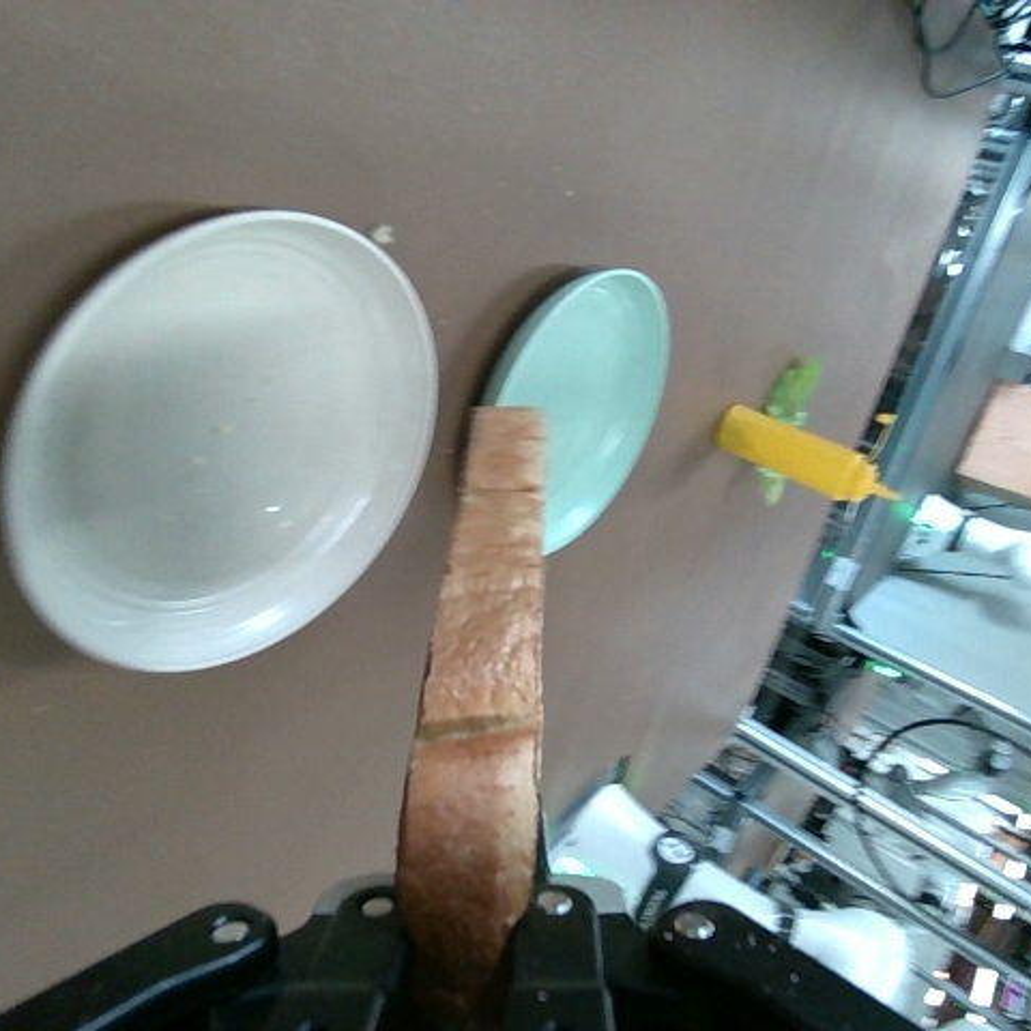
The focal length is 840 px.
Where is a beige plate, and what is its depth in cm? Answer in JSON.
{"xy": [215, 443], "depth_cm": 33.9}
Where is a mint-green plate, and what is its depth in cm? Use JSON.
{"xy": [600, 385], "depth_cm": 57.9}
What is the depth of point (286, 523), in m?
0.39
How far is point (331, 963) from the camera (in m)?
0.10
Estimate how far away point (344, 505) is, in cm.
41.2
